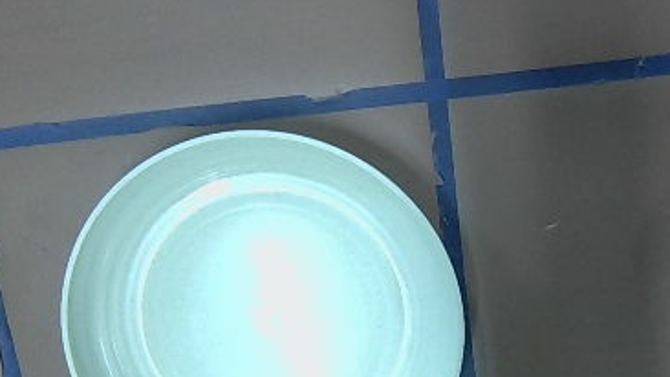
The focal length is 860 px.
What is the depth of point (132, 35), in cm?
41.1
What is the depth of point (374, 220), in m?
0.42
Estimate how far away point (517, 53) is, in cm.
41.3
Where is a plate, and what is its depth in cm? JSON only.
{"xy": [262, 304], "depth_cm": 43.6}
